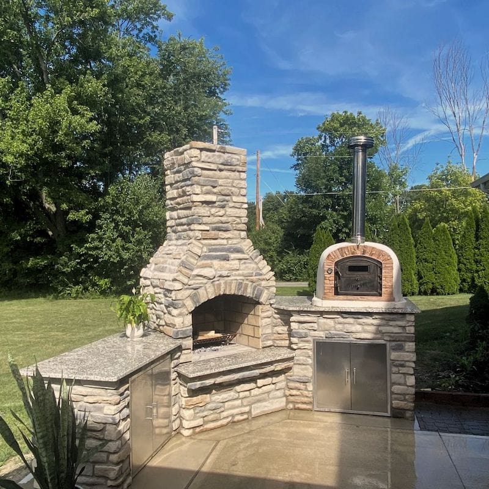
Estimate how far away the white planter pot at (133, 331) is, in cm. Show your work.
Endpoints: (125, 331), (144, 331)
Actual span ~ 21.8 cm
Span in the image = 144 - 125 = 19 px
Focal length ~ 400 px
Depth = focal length * actual span / span in the image = 400 * 21.8 / 19 = 458.9 cm
